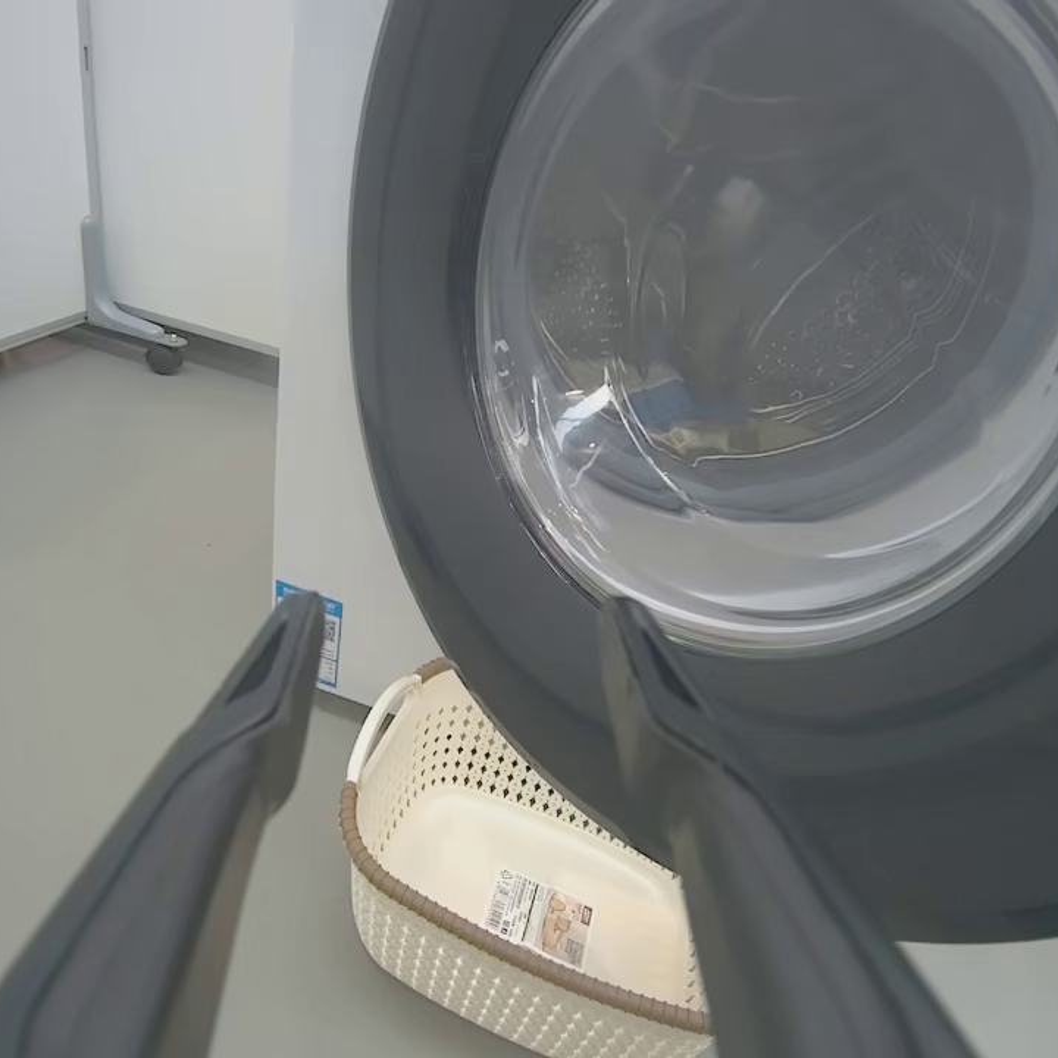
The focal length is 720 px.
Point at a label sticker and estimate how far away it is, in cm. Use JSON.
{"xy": [535, 913], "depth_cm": 55.5}
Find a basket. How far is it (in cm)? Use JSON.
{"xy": [469, 839], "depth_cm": 60.3}
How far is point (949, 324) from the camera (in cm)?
39.8
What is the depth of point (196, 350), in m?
1.283
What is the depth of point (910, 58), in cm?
34.4
